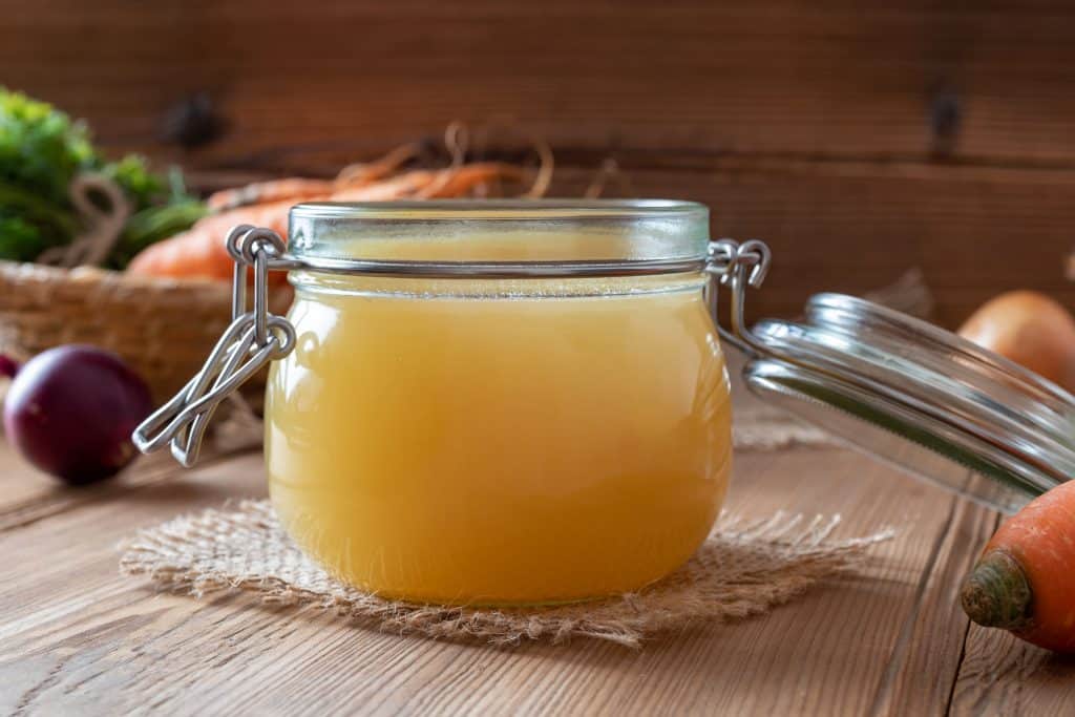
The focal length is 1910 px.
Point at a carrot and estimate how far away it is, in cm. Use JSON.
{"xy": [272, 214], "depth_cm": 68.2}
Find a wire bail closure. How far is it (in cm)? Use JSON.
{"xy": [277, 332], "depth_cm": 42.3}
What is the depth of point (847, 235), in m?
0.832
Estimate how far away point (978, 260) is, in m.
0.829
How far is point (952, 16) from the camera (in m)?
0.802
